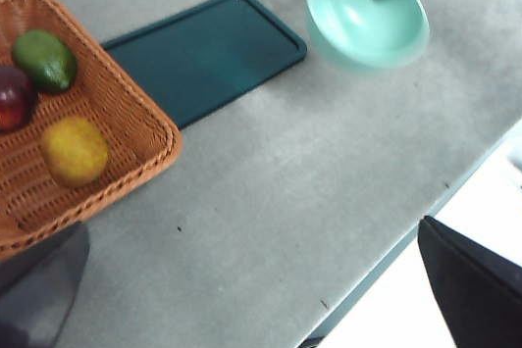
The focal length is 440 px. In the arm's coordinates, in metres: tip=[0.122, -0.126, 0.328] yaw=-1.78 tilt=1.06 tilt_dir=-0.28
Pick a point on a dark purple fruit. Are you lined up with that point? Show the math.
Dark purple fruit: at (2, 97)
Spot straight below the gripper: below the image
Offset right in the image ≈ -0.217 m
Offset up in the image ≈ 0.244 m
Image right, in the arm's axes = (cos(yaw), sin(yaw)) = (cos(-1.78), sin(-1.78)) = (-0.208, -0.978)
Image up, in the arm's axes = (-sin(yaw), cos(yaw)) = (0.978, -0.208)
Move = offset right · image right + offset up · image up = -0.217 · (-0.208, -0.978) + 0.244 · (0.978, -0.208) = (0.284, 0.161) m
New position = tip + move = (0.122, -0.126) + (0.284, 0.161) = (0.406, 0.035) m
Length of the move = √(0.284² + 0.161²) = 0.326 m
Lined up (within 0.02 m)? 0.326 ≥ 0.02, so no
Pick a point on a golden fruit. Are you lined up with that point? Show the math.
Golden fruit: at (75, 149)
Spot straight below the gripper: below the image
Offset right in the image ≈ -0.141 m
Offset up in the image ≈ 0.196 m
Image right, in the arm's axes = (cos(yaw), sin(yaw)) = (cos(-1.78), sin(-1.78)) = (-0.208, -0.978)
Image up, in the arm's axes = (-sin(yaw), cos(yaw)) = (0.978, -0.208)
Move = offset right · image right + offset up · image up = -0.141 · (-0.208, -0.978) + 0.196 · (0.978, -0.208) = (0.221, 0.097) m
New position = tip + move = (0.122, -0.126) + (0.221, 0.097) = (0.343, -0.029) m
Length of the move = √(0.221² + 0.097²) = 0.241 m
Lined up (within 0.02 m)? 0.241 ≥ 0.02, so no
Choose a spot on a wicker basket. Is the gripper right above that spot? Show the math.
Wicker basket: at (164, 145)
Spot straight below the gripper: below the image
Offset right in the image ≈ -0.060 m
Offset up in the image ≈ 0.211 m
Image right, in the arm's axes = (cos(yaw), sin(yaw)) = (cos(-1.78), sin(-1.78)) = (-0.208, -0.978)
Image up, in the arm's axes = (-sin(yaw), cos(yaw)) = (0.978, -0.208)
Move = offset right · image right + offset up · image up = -0.060 · (-0.208, -0.978) + 0.211 · (0.978, -0.208) = (0.219, 0.015) m
New position = tip + move = (0.122, -0.126) + (0.219, 0.015) = (0.341, -0.111) m
Length of the move = √(0.219² + 0.015²) = 0.220 m
Lined up (within 0.02 m)? 0.220 ≥ 0.02, so no
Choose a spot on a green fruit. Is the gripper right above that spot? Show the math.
Green fruit: at (43, 60)
Spot straight below the gripper: below the image
Offset right in the image ≈ -0.196 m
Offset up in the image ≈ 0.301 m
Image right, in the arm's axes = (cos(yaw), sin(yaw)) = (cos(-1.78), sin(-1.78)) = (-0.208, -0.978)
Image up, in the arm's axes = (-sin(yaw), cos(yaw)) = (0.978, -0.208)
Move = offset right · image right + offset up · image up = -0.196 · (-0.208, -0.978) + 0.301 · (0.978, -0.208) = (0.335, 0.129) m
New position = tip + move = (0.122, -0.126) + (0.335, 0.129) = (0.457, 0.003) m
Length of the move = √(0.335² + 0.129²) = 0.359 m
Lined up (within 0.02 m)? 0.359 ≥ 0.02, so no
